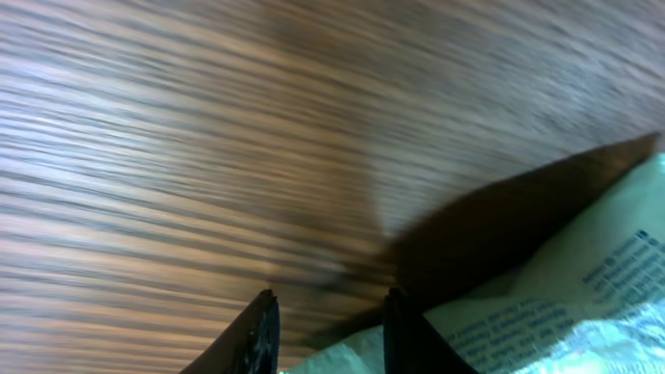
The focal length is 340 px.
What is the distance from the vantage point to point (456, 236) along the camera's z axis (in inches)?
3.73

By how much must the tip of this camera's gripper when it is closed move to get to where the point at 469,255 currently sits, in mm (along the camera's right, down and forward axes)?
(41, -14, 5)

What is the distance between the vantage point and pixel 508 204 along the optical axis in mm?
90

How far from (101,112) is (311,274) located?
0.064m

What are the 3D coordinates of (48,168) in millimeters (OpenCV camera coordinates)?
(-59, -4, 69)

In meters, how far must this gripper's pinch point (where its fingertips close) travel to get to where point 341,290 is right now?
0.009

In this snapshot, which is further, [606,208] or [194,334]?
[194,334]

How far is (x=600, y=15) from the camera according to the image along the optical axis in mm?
63

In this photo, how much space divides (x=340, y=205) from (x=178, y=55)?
0.047 metres

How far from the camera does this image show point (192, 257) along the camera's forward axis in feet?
0.288

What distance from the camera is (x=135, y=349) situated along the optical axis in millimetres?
110

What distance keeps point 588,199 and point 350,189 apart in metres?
0.068

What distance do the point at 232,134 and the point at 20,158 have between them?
4.2cm

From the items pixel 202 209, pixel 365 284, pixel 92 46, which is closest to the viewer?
pixel 92 46

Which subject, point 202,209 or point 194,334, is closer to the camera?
point 202,209

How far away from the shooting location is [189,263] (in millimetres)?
89

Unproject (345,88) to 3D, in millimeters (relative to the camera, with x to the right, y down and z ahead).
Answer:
(2, -19, 66)

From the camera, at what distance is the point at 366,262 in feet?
0.317

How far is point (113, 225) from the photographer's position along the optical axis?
0.260 ft

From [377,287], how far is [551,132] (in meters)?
0.063

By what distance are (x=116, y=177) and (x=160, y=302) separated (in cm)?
4.4

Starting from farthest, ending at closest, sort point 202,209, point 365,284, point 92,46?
point 365,284
point 202,209
point 92,46

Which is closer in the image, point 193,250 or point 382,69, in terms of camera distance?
point 382,69

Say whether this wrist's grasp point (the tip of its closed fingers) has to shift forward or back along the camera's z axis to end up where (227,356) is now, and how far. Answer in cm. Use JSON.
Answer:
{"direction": "back", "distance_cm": 3.5}

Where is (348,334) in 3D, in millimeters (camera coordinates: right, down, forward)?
(5, 51, 118)

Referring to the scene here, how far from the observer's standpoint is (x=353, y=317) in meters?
0.112

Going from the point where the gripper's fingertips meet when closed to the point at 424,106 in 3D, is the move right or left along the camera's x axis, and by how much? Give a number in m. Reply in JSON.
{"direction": "right", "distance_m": 0.020}
